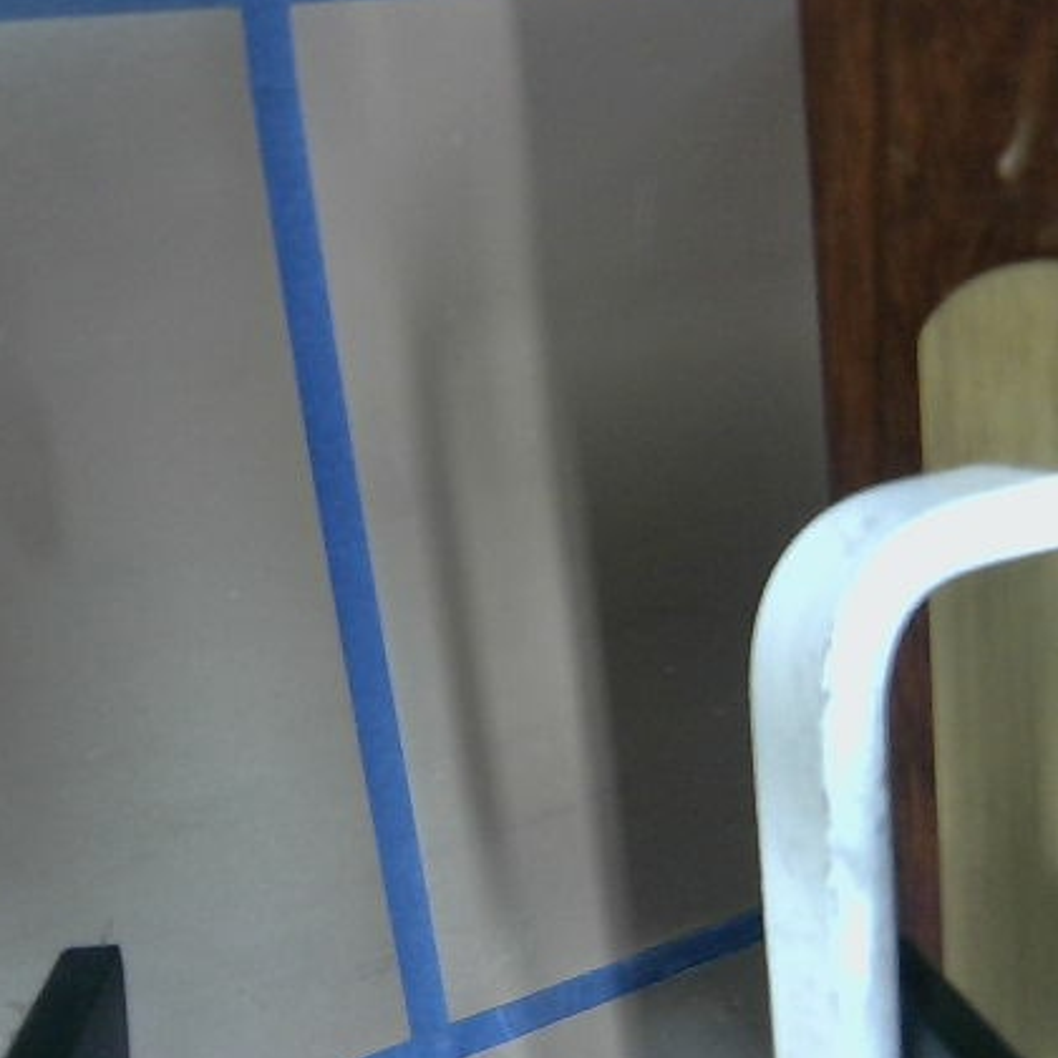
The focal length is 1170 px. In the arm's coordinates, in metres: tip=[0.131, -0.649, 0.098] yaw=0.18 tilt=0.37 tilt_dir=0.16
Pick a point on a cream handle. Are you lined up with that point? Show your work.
Cream handle: pixel (830, 769)
Where the gripper would land: (273, 760)
Error right in the picture ~ 0.025 m
Error up in the picture ~ 0.036 m
Picture right, in the arm's axes = (cos(yaw), sin(yaw)) = (cos(0.18), sin(0.18)) = (0.984, 0.179)
Picture up, in the arm's axes = (-sin(yaw), cos(yaw)) = (-0.179, 0.984)
Move = error right * picture right + error up * picture up = 0.025 * (0.984, 0.179) + 0.036 * (-0.179, 0.984) = (0.018, 0.040) m
Target = tip + move = (0.131, -0.649) + (0.018, 0.040) = (0.149, -0.609) m
Distance to move = sqrt(0.018**2 + 0.040**2) = 0.044 m
Lined up (within 0.02 m)? 0.044 >= 0.02, so no
